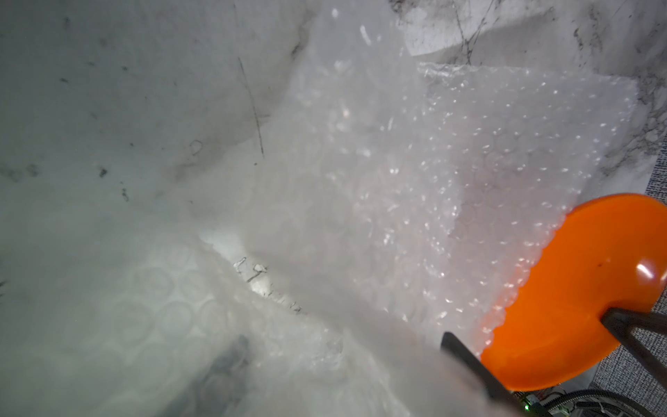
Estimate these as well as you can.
How much space is there between your fingertips and the orange plate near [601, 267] (mm)? No need to be exact.
180 mm
